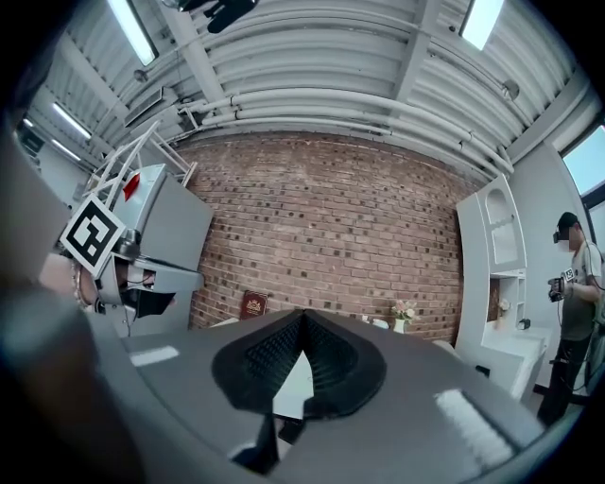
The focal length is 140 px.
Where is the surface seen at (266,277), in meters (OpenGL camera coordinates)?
(-0.260, -0.256, -0.937)

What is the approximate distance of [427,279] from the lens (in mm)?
845

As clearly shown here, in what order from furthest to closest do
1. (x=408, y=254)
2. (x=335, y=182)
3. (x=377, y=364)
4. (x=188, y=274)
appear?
(x=335, y=182), (x=408, y=254), (x=188, y=274), (x=377, y=364)

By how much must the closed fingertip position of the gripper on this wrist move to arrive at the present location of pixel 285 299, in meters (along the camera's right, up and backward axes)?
(-0.113, -0.337, -0.787)

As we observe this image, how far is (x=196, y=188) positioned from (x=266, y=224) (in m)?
0.92

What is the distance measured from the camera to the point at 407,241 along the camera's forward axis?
0.93 metres

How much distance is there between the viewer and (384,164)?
1.11 meters

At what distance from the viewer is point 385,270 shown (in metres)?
0.89

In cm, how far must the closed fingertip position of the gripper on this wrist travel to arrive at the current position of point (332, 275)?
84.8

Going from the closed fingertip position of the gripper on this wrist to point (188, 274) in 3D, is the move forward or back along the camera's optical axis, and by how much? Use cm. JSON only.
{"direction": "forward", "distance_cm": 4.8}

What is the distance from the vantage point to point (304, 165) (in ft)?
3.76

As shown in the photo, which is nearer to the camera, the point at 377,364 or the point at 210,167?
the point at 377,364

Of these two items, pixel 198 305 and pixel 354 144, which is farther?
pixel 354 144

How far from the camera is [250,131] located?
1.34 m

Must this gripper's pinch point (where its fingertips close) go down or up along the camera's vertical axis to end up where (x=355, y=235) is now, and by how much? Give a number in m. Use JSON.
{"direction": "up", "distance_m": 0.081}

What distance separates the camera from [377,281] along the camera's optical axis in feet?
2.89

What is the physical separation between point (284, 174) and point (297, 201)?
0.981 feet

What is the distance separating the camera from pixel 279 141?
125.6 cm

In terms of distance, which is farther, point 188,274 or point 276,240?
point 276,240

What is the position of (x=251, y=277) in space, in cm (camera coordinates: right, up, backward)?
(-36.4, -26.1, -94.2)

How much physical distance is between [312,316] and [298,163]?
129.1 cm

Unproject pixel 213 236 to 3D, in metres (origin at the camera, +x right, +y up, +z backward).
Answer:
(-0.737, 0.025, -1.043)

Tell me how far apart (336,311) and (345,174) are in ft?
3.42

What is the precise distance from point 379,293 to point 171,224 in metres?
1.36

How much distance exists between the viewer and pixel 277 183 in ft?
3.66

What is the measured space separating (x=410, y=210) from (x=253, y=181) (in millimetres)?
1326

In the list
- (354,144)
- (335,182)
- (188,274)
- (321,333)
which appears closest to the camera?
(321,333)
